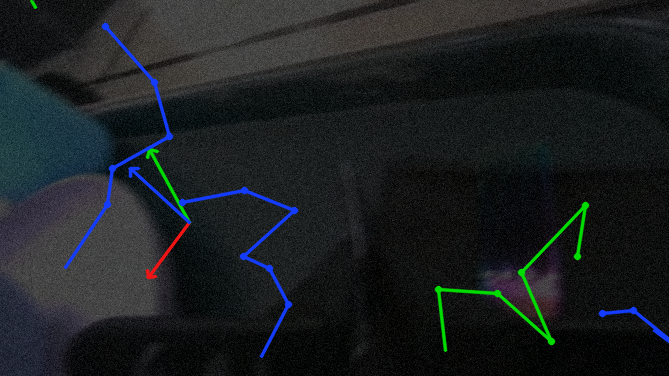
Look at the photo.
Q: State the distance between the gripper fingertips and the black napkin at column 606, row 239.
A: 7.9 cm
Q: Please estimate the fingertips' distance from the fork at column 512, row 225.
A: 5.9 cm
